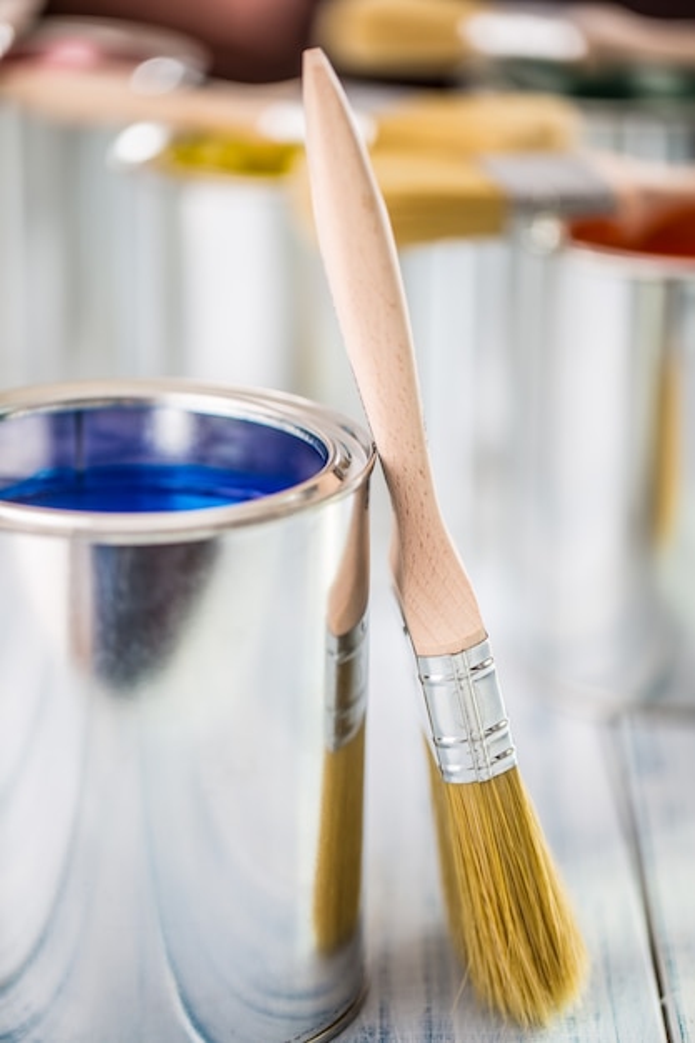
[INFO] depth of the paintbrush at (x=437, y=608) (cm): 57
[INFO] the spot at (x=157, y=395) depth (cm): 61
[INFO] sensor-to-spot at (x=555, y=439) distance (cm): 76
[INFO] camera range to the pale yellow bristles at (x=505, y=898) (cm): 58
[INFO] depth of the wooden brush handle at (x=384, y=364) (cm): 56
[INFO] the metal ferrule at (x=467, y=715) z-depth (cm): 56
